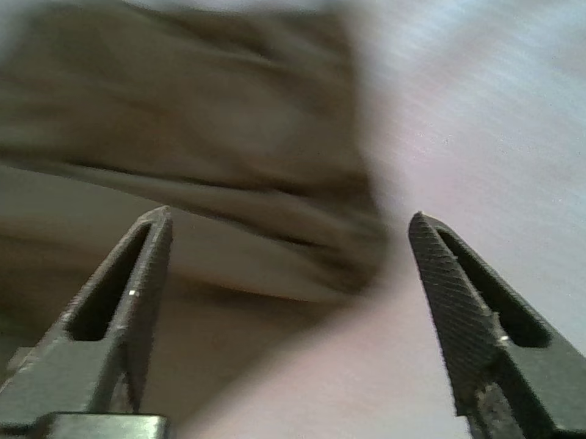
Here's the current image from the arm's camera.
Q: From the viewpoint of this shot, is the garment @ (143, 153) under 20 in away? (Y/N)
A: Y
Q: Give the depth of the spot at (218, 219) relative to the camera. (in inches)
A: Maybe 8.8 in.
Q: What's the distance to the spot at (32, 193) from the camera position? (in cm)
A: 19.6 cm from the camera.
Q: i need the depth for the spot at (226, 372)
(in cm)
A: The camera is 23.5 cm from the spot at (226, 372).
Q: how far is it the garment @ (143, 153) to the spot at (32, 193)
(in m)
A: Best guess: 0.061 m.
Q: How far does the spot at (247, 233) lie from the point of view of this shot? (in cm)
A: Maybe 22.6 cm.
